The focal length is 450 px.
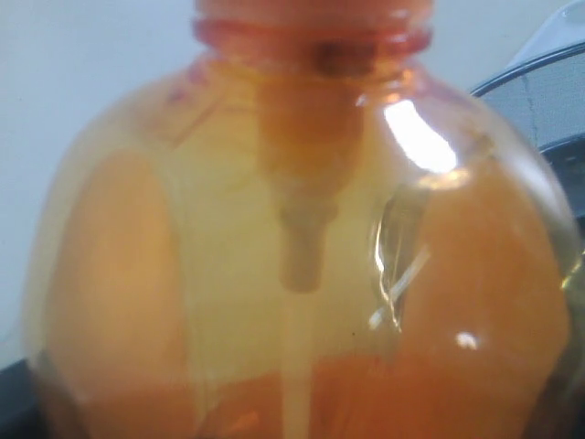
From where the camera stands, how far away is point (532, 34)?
1.343ft

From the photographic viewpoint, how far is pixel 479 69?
406mm

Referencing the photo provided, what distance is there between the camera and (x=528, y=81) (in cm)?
24.4

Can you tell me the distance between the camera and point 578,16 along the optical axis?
1.300 ft

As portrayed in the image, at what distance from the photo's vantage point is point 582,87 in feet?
0.80

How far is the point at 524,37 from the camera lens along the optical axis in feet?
1.35

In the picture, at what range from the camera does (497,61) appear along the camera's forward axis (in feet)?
1.32

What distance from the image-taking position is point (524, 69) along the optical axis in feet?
0.79
